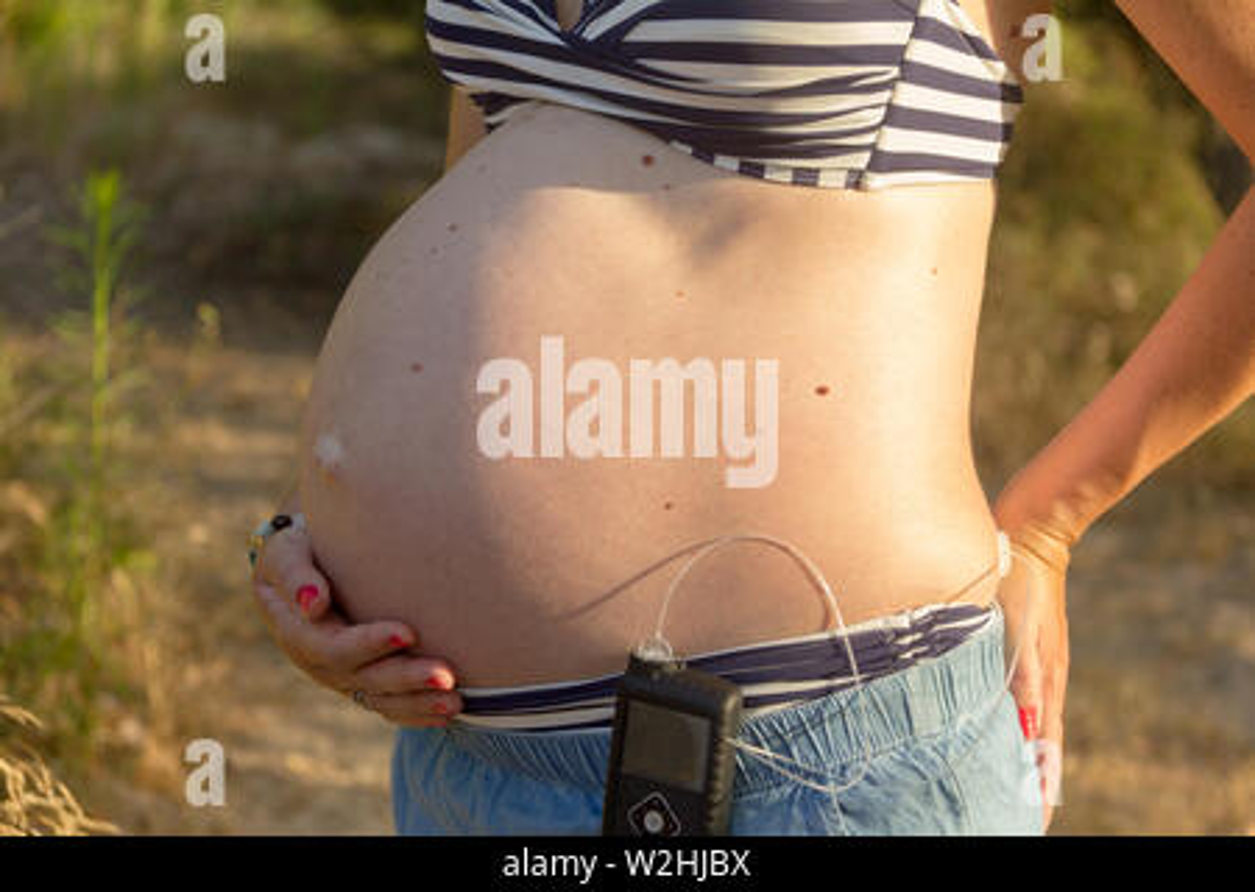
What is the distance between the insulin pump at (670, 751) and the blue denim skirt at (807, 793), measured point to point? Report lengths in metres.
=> 0.073 m
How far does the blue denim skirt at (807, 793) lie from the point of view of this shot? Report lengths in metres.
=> 1.133 m
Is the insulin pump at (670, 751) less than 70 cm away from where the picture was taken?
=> No
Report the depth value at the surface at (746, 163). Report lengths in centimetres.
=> 116.6 cm
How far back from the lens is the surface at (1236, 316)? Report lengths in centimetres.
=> 121.4 cm
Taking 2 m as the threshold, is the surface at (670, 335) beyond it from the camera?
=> No
